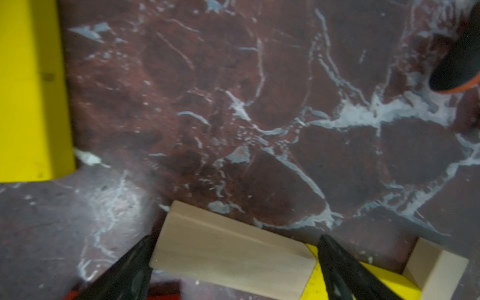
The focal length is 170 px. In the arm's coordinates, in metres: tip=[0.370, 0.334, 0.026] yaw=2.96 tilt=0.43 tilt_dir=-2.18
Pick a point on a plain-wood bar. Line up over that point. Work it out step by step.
Plain-wood bar: at (231, 257)
Spot straight below the gripper: (237, 243)
Gap right in the picture ≈ -0.003 m
Gap up in the picture ≈ -0.004 m
Picture right, in the arm's axes = (cos(yaw), sin(yaw)) = (cos(2.96), sin(2.96)) = (-0.984, 0.181)
Picture up, in the arm's axes = (-sin(yaw), cos(yaw)) = (-0.181, -0.984)
Move = gap right * picture right + gap up * picture up = -0.003 * (-0.984, 0.181) + (-0.004) * (-0.181, -0.984) = (0.004, 0.003) m
Goal = tip + move = (0.370, 0.334) + (0.004, 0.003) = (0.374, 0.337) m
Distance to move = sqrt(0.004^2 + 0.003^2) = 0.005 m
Lined up to begin with (within 0.02 m)? 0.005 < 0.02, so yes
